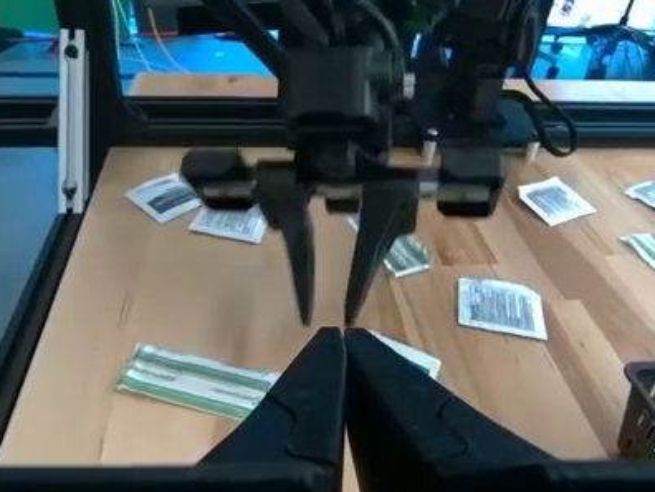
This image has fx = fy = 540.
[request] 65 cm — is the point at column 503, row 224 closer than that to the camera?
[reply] Yes
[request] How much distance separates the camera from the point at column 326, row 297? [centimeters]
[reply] 36.6 cm
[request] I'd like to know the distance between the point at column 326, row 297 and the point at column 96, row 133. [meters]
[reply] 0.271 m
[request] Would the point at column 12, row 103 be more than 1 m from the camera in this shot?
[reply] No
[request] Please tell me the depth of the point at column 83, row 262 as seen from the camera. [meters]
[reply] 0.370 m
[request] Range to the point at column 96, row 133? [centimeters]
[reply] 47.4 cm
